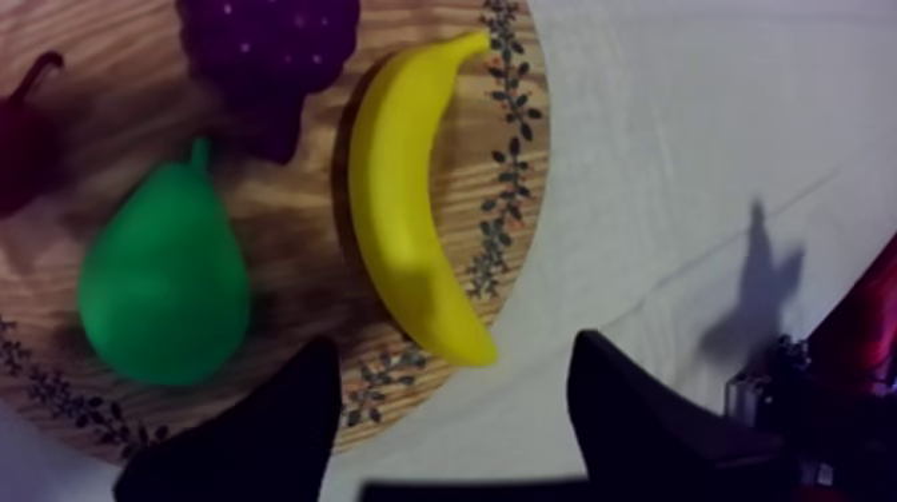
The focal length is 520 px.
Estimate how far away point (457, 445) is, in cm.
27.9
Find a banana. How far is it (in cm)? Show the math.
Position in the image: (406, 100)
Opposite edges: (417, 47), (424, 346)
Apparent size = √((424 − 417)² + (346 − 47)²) = 299 px
Physical size ≈ 13.7 cm
Distance from the camera = focal length × physical size ÷ apparent size = 520 × 13.7 ÷ 299 = 23.8 cm
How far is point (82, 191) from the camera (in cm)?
19.1
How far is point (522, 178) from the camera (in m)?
0.260
